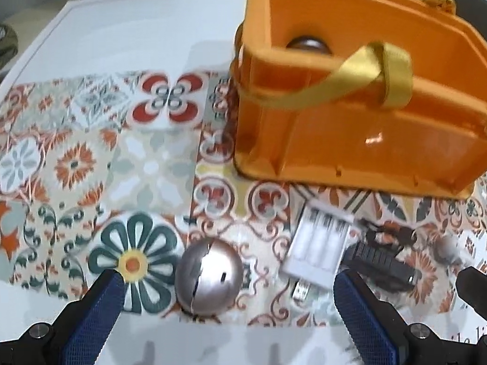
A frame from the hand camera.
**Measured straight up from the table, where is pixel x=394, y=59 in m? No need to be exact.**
0.16 m

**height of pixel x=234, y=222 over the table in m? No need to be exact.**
0.00 m

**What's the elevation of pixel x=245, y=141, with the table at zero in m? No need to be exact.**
0.02 m

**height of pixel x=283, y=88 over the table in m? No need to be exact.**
0.12 m

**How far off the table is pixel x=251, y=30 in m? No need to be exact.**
0.15 m

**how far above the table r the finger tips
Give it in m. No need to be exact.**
0.11 m

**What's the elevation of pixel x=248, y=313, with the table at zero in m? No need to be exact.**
0.00 m

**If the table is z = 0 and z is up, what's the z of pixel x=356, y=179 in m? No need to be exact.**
0.02 m

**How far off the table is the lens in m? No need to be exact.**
0.25 m

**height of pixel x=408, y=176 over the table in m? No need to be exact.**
0.02 m

